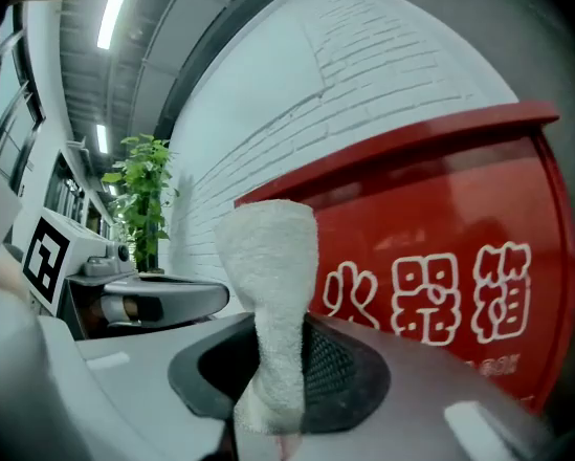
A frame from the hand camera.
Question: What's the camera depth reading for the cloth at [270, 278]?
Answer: 0.065 m

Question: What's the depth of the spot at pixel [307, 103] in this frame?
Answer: 0.452 m

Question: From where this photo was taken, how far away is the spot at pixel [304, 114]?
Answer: 0.459 m

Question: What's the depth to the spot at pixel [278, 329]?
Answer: 0.063 m

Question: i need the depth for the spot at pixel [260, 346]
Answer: 0.063 m

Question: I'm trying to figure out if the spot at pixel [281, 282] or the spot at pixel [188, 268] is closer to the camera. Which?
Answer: the spot at pixel [281, 282]

